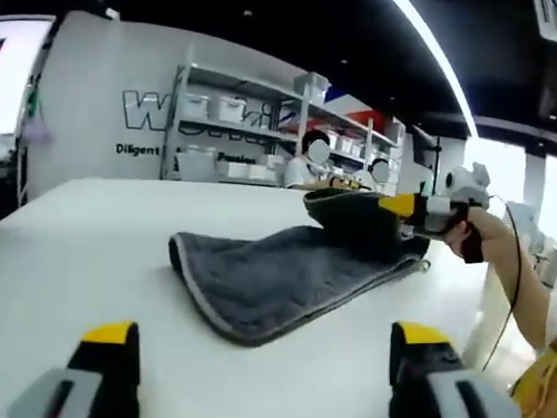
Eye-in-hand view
Q1. Does the spot at pixel (105, 96) appear deeper in the image than the spot at pixel (158, 73)?
Options: No | Yes
A1. No

Q2. distance camera the spot at pixel (264, 303)
Options: 0.19 m | 0.61 m | 0.11 m | 0.34 m
A2. 0.19 m

Q3. Is the spot at pixel (414, 171) nearer the camera than the spot at pixel (368, 130), or is it the reverse?
Options: the spot at pixel (368, 130) | the spot at pixel (414, 171)
A3. the spot at pixel (368, 130)

Q4. How far off is the spot at pixel (414, 295) from whoever took this picture?
Options: 0.46 m | 0.14 m | 0.25 m
A4. 0.25 m

Q5. Estimate, in the real 3D scene, the distance from the spot at pixel (158, 73) to the spot at pixel (152, 202).
Options: 2.48 m | 5.22 m
A5. 2.48 m

Q6. Now find how far the spot at pixel (414, 171) is from the spot at pixel (368, 130).
Options: 1.14 m | 2.46 m
A6. 2.46 m

